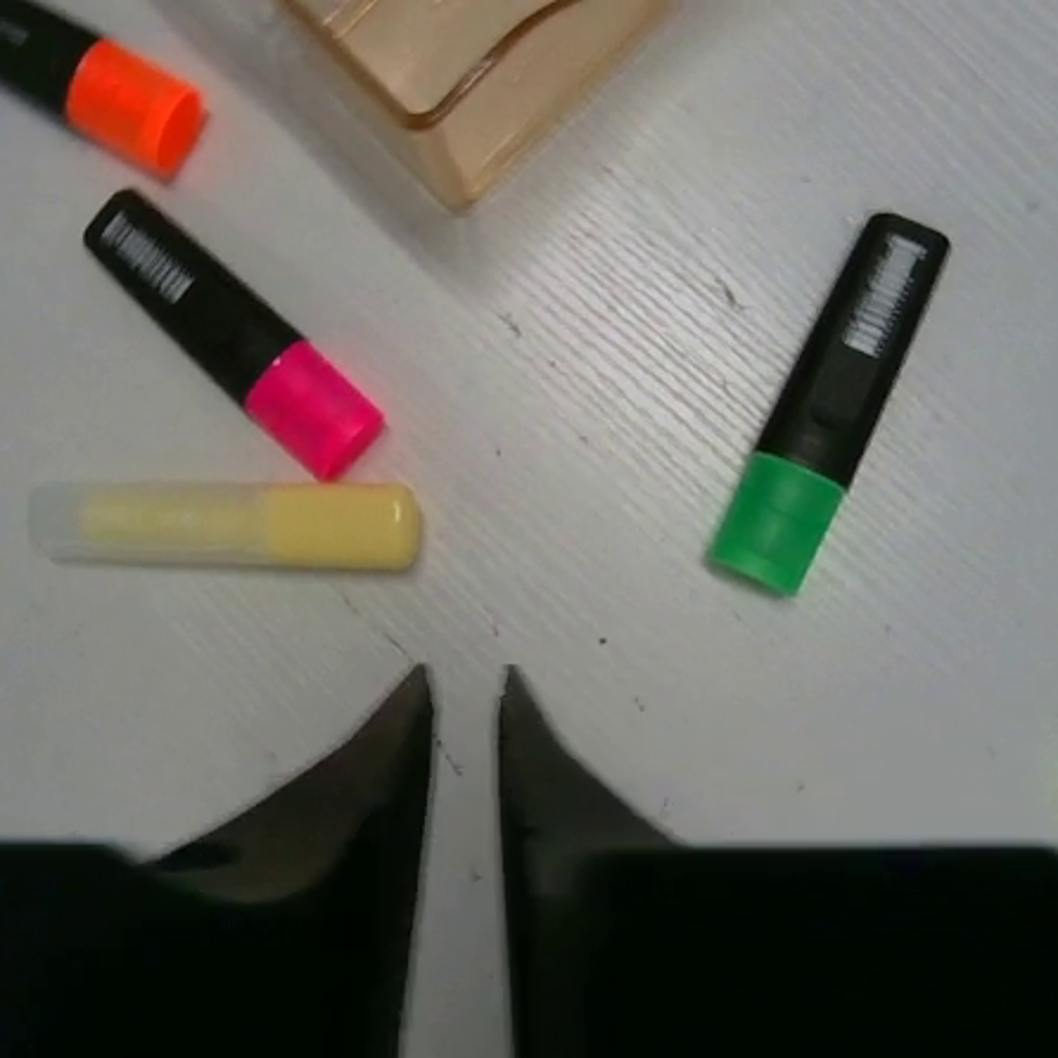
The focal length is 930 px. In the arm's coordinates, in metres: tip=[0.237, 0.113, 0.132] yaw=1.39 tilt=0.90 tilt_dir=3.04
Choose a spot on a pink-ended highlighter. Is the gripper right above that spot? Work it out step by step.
Pink-ended highlighter: pixel (257, 357)
Spot straight below the gripper: (524, 645)
Offset right in the picture: about -0.075 m
Offset up in the picture: about 0.081 m
Picture right, in the arm's axes = (cos(yaw), sin(yaw)) = (cos(1.39), sin(1.39)) = (0.180, 0.984)
Picture up, in the arm's axes = (-sin(yaw), cos(yaw)) = (-0.984, 0.180)
Move = offset right * picture right + offset up * picture up = -0.075 * (0.180, 0.984) + 0.081 * (-0.984, 0.180) = (-0.093, -0.059) m
Target = tip + move = (0.237, 0.113) + (-0.093, -0.059) = (0.144, 0.054) m
Distance to move = sqrt((-0.093)^2 + (-0.059)^2) = 0.110 m
Lined up (within 0.02 m)? 0.110 >= 0.02, so no
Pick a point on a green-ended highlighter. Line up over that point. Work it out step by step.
Green-ended highlighter: pixel (817, 437)
Spot straight below the gripper: (524, 645)
Offset right in the picture: about 0.079 m
Offset up in the picture: about 0.057 m
Picture right, in the arm's axes = (cos(yaw), sin(yaw)) = (cos(1.39), sin(1.39)) = (0.180, 0.984)
Picture up, in the arm's axes = (-sin(yaw), cos(yaw)) = (-0.984, 0.180)
Move = offset right * picture right + offset up * picture up = 0.079 * (0.180, 0.984) + 0.057 * (-0.984, 0.180) = (-0.042, 0.088) m
Target = tip + move = (0.237, 0.113) + (-0.042, 0.088) = (0.195, 0.201) m
Distance to move = sqrt((-0.042)^2 + 0.088^2) = 0.098 m
Already lined up (within 0.02 m)? 0.098 >= 0.02, so no
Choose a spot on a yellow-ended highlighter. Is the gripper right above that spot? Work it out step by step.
Yellow-ended highlighter: pixel (148, 523)
Spot straight below the gripper: (524, 645)
Offset right in the picture: about -0.108 m
Offset up in the picture: about 0.034 m
Picture right, in the arm's axes = (cos(yaw), sin(yaw)) = (cos(1.39), sin(1.39)) = (0.180, 0.984)
Picture up, in the arm's axes = (-sin(yaw), cos(yaw)) = (-0.984, 0.180)
Move = offset right * picture right + offset up * picture up = -0.108 * (0.180, 0.984) + 0.034 * (-0.984, 0.180) = (-0.053, -0.100) m
Target = tip + move = (0.237, 0.113) + (-0.053, -0.100) = (0.184, 0.013) m
Distance to move = sqrt((-0.053)^2 + (-0.100)^2) = 0.113 m
Lined up (within 0.02 m)? 0.113 >= 0.02, so no
